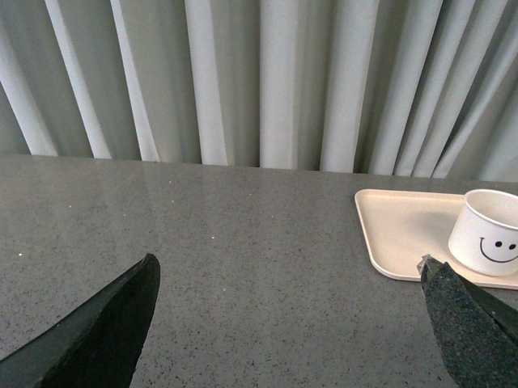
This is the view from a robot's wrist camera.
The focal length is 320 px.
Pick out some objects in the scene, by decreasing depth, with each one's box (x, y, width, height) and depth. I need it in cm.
beige tray: [355, 189, 163, 100], 51.8 cm
white smiley mug: [448, 189, 70, 87], 38.6 cm

